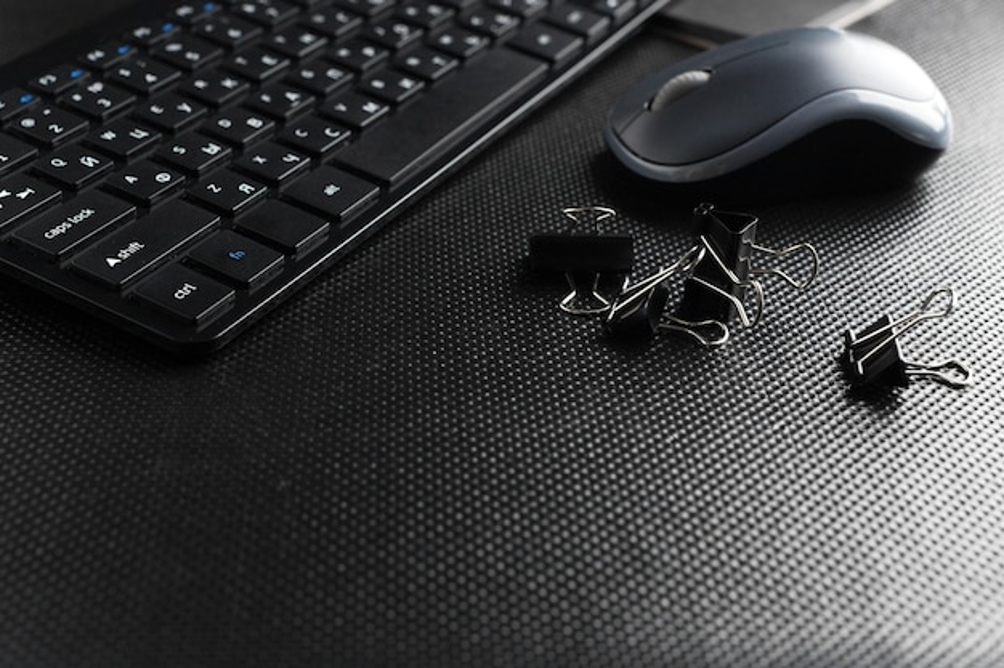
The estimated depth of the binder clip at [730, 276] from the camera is 0.463 m.
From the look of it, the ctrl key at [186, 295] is 0.446 m from the camera.
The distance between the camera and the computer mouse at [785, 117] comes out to 0.490 m.
